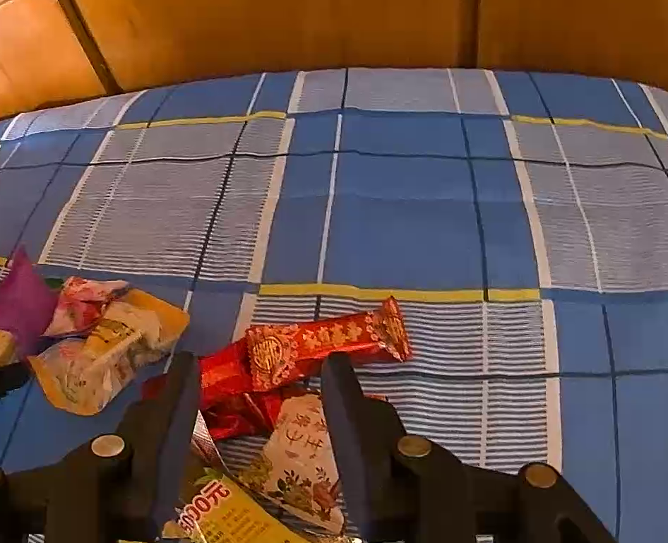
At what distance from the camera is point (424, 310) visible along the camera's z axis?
0.234 m

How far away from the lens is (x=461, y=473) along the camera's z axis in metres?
0.072

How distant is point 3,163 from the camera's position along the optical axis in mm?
349

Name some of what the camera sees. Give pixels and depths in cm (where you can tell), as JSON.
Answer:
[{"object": "long red bar wrapper", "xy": [326, 341]}, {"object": "white floral-printed packet", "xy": [305, 461], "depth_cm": 17.1}]

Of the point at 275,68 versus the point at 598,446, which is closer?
the point at 598,446

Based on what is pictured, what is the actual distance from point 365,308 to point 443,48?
0.275m

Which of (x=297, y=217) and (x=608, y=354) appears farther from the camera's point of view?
(x=297, y=217)

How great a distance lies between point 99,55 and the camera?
380 millimetres

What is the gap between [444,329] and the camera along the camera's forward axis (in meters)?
0.227

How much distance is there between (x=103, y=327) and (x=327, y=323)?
0.119 metres

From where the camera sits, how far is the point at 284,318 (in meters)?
0.238

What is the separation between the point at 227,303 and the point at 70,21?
36.3 cm

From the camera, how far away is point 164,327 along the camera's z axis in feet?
0.684

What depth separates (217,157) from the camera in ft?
1.026

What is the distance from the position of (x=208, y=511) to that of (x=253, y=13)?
0.386 m

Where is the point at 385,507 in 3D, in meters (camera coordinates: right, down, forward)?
(0.011, 0.042, 0.069)

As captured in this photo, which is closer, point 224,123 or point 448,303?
point 448,303

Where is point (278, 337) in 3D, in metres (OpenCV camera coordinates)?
(-0.027, 0.033, 0.212)
